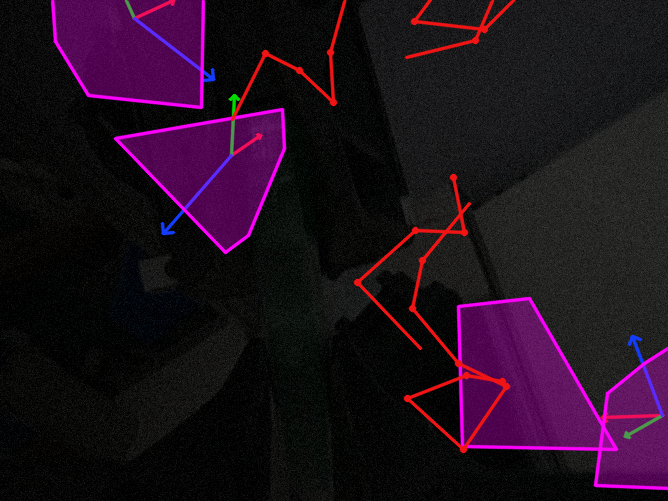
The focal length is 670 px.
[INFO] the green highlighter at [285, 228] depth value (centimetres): 12.1
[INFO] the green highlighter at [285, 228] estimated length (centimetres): 7.3
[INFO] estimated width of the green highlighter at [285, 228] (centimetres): 1.1
